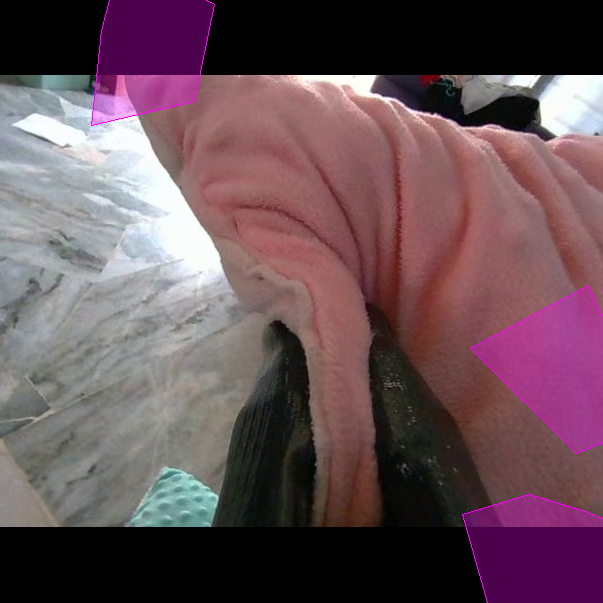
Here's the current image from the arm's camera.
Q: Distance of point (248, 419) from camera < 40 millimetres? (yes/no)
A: no
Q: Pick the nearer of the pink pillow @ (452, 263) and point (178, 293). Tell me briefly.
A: The closer one is the pink pillow @ (452, 263).
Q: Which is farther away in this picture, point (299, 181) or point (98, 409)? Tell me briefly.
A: Point (98, 409) is deeper.
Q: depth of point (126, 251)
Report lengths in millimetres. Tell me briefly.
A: Approximately 1233 millimetres.
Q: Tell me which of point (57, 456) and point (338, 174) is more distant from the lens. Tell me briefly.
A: I'd go with point (57, 456).
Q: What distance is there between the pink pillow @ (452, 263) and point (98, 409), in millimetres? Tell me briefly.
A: The distance is about 945 millimetres.
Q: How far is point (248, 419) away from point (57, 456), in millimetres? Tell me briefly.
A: Straight line: 902 millimetres.
